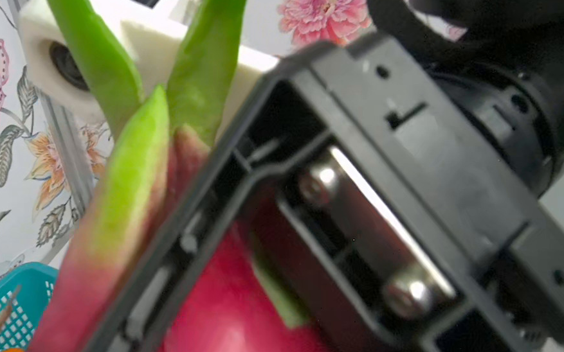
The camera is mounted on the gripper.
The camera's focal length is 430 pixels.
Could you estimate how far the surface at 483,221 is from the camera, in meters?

0.09 meters or so.

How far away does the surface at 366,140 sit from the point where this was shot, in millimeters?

It's about 84 millimeters away.

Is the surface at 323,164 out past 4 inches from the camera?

No

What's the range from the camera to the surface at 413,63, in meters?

The surface at 413,63 sits about 0.10 meters away.

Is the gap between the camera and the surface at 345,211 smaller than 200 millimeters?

Yes

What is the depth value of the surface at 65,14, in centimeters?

Estimated at 10 centimeters.

